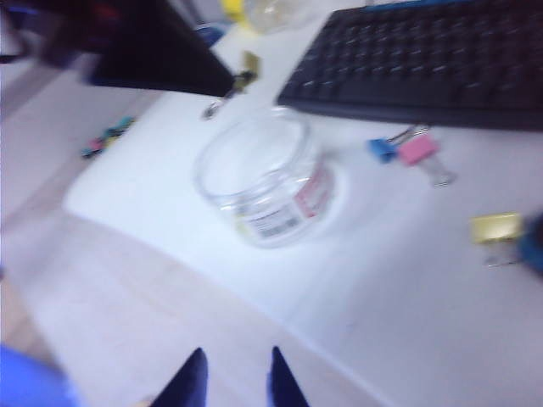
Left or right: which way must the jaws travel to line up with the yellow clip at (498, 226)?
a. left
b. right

b

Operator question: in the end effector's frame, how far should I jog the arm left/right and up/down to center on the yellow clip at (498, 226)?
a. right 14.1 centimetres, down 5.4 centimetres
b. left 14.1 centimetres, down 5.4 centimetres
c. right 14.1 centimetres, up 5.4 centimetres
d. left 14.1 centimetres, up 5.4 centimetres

a

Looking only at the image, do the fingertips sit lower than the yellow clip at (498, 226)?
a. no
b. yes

b

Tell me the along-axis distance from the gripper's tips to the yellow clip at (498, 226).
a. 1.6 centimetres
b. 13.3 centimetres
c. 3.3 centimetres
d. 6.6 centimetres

b

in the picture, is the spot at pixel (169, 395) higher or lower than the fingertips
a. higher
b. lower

b

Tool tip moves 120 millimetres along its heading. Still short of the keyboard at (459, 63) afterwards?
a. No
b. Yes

b

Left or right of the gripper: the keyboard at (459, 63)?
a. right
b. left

a

